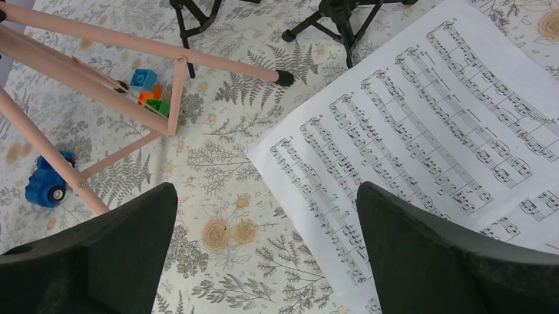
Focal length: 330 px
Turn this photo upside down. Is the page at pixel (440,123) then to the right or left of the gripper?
left
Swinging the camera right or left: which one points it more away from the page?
left
